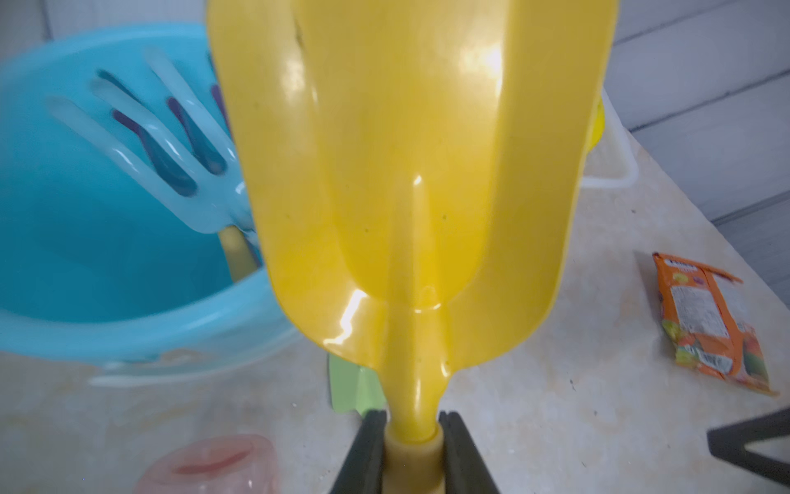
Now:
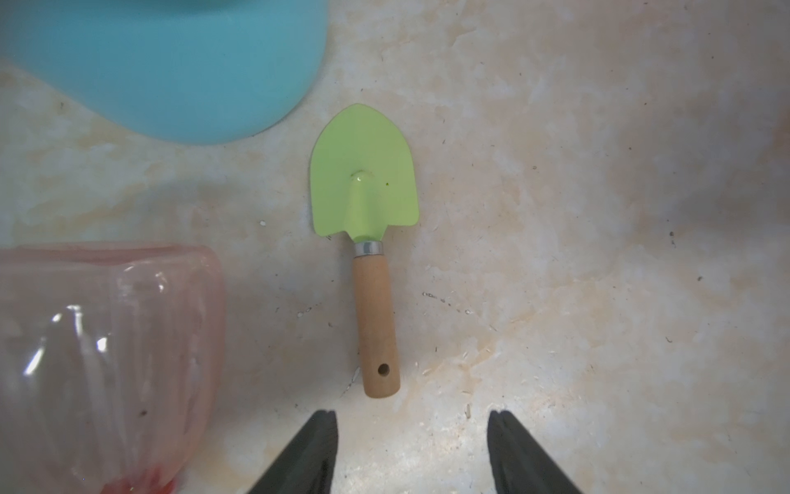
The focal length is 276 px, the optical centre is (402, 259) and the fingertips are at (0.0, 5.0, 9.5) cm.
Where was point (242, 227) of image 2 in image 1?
[280, 410]
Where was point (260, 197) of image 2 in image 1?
[293, 385]
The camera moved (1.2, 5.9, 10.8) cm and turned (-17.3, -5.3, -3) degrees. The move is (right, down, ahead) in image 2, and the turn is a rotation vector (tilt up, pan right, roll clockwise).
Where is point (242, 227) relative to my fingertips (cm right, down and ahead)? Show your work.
Match in image 1: (280, 410)
Lens distortion: small, but non-square pixels can throw off triangulation
Depth by eye ~ 17.6 cm
Right of the camera = (x - centre x) * depth / focal length = (242 - 402) * 17.6 / 276 = -10.2 cm
Down from the camera = (y - centre y) * depth / focal length = (227 - 259) * 17.6 / 276 = -2.0 cm
From the fingertips = (right, down, depth) - fingertips = (-10.2, -2.0, 17.6) - (0.0, 5.0, 9.5) = (-10.2, -7.0, 8.1) cm
Between the fingers? no
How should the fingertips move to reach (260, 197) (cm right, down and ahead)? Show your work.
Match in image 1: (293, 385)
Lens distortion: small, but non-square pixels can throw off triangulation
Depth by eye ~ 18.0 cm
Right of the camera ~ -9.3 cm
Down from the camera ~ -3.8 cm
From the fingertips = (right, down, depth) - fingertips = (-9.3, -3.8, 18.0) - (0.0, 5.0, 9.5) = (-9.3, -8.8, 8.5) cm
Between the fingers? no
